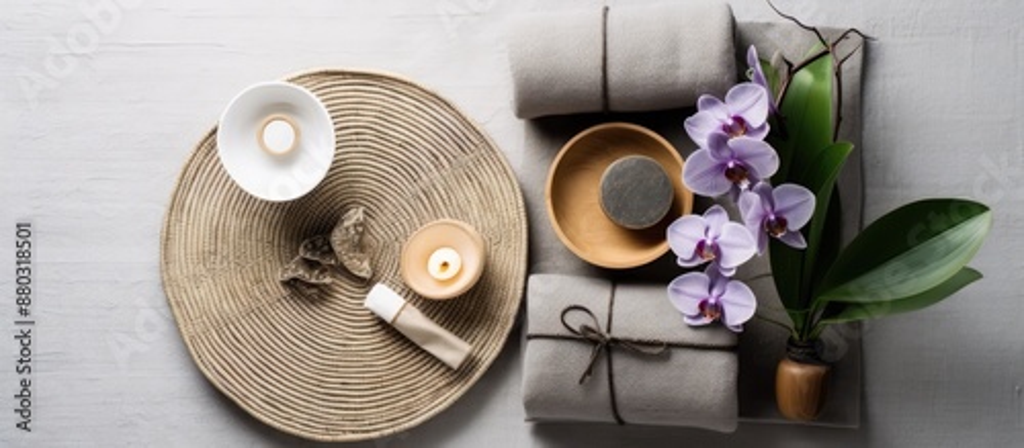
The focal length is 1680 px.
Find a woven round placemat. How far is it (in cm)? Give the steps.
Pixel: (332, 324)
Edge pixels: (218, 385), (484, 136)
Span in the image = √((484 − 218)² + (385 − 136)²) = 364 px
Real span ≈ 38.3 cm
Depth = focal length × real span ÷ span in the image = 1680 × 38.3 ÷ 364 = 176.8 cm
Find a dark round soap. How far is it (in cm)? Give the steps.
Pixel: (635, 193)
Edge pixels: (611, 164), (660, 219)
Span in the image = √((660 − 611)² + (219 − 164)²) = 74 px
Real span ≈ 7.4 cm
Depth = focal length × real span ÷ span in the image = 1680 × 7.4 ÷ 74 = 168.0 cm
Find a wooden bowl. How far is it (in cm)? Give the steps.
Pixel: (586, 195)
Edge pixels: (605, 266), (613, 123)
Span in the image = √((613 − 605)² + (266 − 123)²) = 143 px
Real span ≈ 14.8 cm
Depth = focal length × real span ÷ span in the image = 1680 × 14.8 ÷ 143 = 173.9 cm
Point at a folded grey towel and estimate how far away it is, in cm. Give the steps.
Pixel: (629, 359)
Edge pixels: (527, 330), (736, 389)
Span in the image = √((736 − 527)² + (389 − 330)²) = 217 px
Real span ≈ 21.7 cm
Depth = focal length × real span ÷ span in the image = 1680 × 21.7 ÷ 217 = 168.0 cm
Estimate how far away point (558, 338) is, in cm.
169.6
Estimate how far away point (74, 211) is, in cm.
182.2
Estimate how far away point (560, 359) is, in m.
1.692
